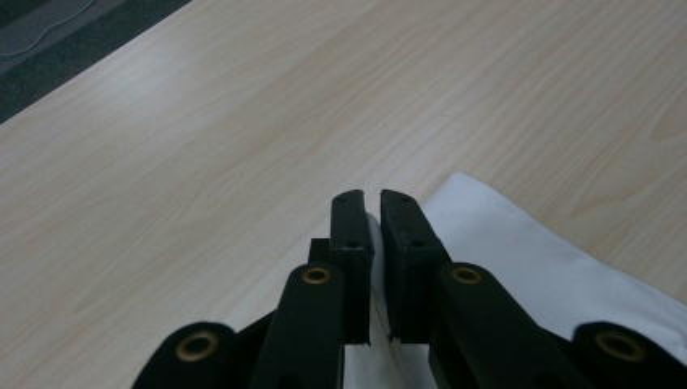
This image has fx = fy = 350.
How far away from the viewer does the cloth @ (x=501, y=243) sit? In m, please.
0.220 metres
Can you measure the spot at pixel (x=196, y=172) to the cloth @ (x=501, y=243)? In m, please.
0.211 metres
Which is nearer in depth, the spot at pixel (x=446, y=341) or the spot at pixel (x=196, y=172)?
the spot at pixel (x=446, y=341)
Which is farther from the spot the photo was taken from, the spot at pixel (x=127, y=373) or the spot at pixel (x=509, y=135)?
the spot at pixel (x=509, y=135)
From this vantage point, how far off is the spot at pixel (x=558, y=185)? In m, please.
0.234 metres
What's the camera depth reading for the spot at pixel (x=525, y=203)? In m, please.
0.230 metres
